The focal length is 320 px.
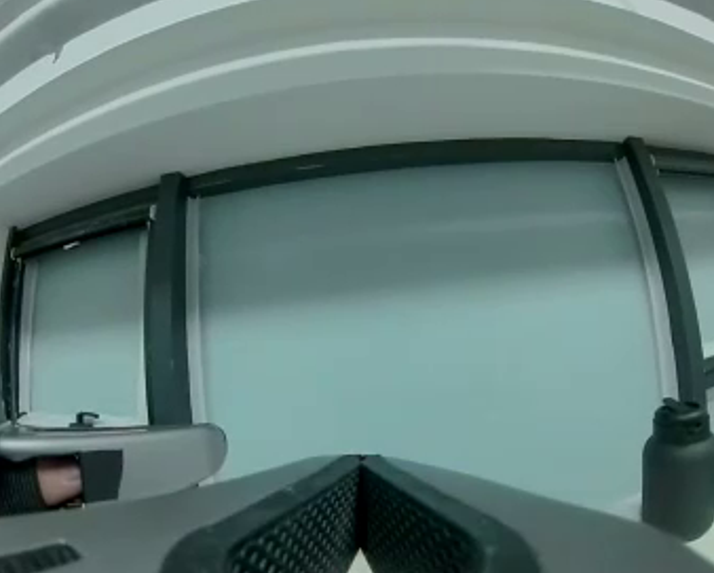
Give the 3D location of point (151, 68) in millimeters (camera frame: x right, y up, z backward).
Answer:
(-630, 671, -781)

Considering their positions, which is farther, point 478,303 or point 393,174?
point 393,174

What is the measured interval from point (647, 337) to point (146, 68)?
1.823 m

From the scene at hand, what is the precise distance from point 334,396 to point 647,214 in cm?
122.6

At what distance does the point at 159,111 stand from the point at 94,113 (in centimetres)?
31.3

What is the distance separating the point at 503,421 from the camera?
0.833 metres

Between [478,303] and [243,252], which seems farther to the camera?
[243,252]

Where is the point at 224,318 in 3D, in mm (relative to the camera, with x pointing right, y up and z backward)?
(-418, -98, -967)

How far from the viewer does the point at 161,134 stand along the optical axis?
79.4 centimetres

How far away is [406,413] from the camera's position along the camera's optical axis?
863mm

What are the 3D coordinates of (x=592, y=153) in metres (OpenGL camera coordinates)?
(0.840, 0.488, -0.948)

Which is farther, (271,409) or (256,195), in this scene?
(256,195)

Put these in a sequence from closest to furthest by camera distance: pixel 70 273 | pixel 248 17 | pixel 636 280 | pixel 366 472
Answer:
pixel 366 472 → pixel 248 17 → pixel 636 280 → pixel 70 273

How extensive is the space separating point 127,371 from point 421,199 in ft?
3.719

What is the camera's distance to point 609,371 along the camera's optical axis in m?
0.830

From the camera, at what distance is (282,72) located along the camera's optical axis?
73.7 cm

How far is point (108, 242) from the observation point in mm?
1039

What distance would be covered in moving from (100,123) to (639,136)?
1811 mm

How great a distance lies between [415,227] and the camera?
980mm

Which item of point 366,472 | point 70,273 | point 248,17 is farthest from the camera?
point 70,273

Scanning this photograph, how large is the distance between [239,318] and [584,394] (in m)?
1.099

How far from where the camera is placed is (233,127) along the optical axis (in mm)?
830

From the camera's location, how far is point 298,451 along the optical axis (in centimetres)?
86.4
